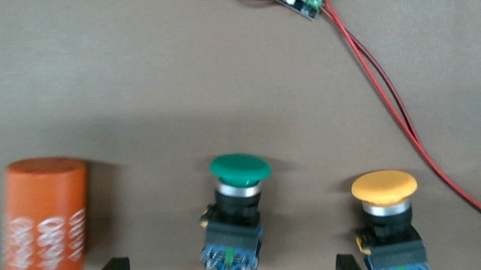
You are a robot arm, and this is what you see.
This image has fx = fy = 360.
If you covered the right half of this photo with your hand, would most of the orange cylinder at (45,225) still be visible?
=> yes
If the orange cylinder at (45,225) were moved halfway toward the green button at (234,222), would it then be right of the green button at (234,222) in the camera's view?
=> no
